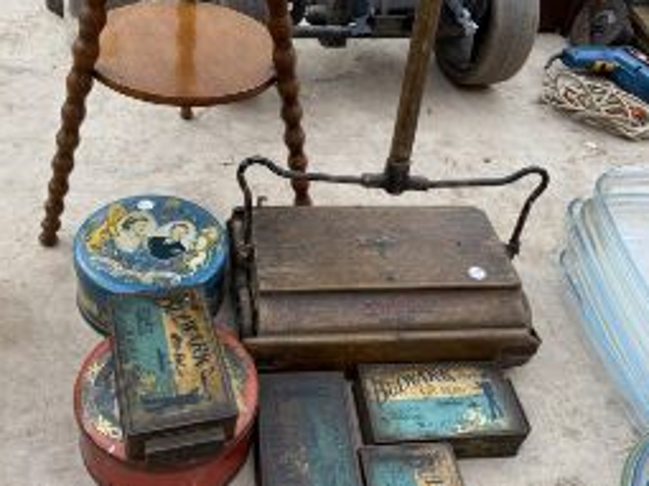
<question>Estimate the distance that separates the round decorative tin at 166,477 and the round tin lid at 105,395. In centimeters, please. No need to be exact. Leave out the unit.</question>
<answer>11</answer>
<question>Tell me the width of the round tin lid at 105,395 in the real world. In centimeters, please. No need to be exact. Leave out the unit.</question>
<answer>19</answer>
<question>What is the longest dimension of the blue painted tin box at 441,405 (centimeters)? No need to be exact. Leave out the unit.</question>
<answer>19</answer>
<question>depth of the blue painted tin box at 441,405
In centimeters, please. No need to be exact. Leave out the unit.</question>
<answer>125</answer>
